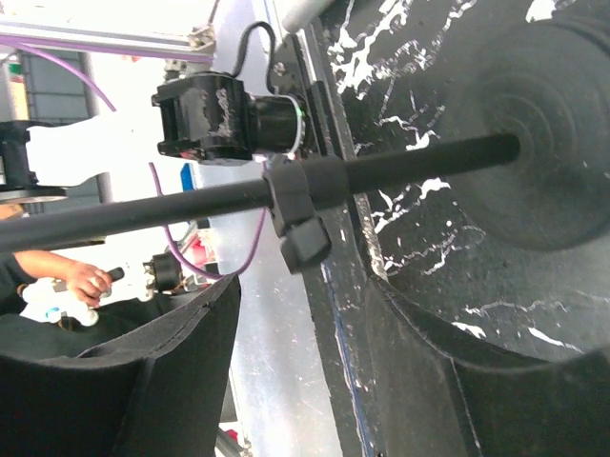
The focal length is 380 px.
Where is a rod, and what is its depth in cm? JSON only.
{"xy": [36, 232], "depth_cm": 12.8}
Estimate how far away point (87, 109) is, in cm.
219.8
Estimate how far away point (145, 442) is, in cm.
6.6
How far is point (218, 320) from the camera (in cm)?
11.0
